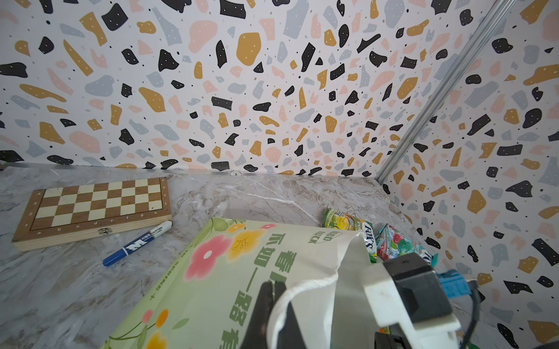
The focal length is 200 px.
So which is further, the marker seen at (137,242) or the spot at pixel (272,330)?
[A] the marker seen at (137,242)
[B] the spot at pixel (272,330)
A
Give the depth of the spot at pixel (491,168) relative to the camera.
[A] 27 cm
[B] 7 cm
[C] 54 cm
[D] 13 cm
C
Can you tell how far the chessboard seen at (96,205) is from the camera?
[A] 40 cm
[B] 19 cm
A
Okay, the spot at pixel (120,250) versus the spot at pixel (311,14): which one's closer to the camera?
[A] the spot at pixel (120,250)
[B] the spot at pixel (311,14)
A
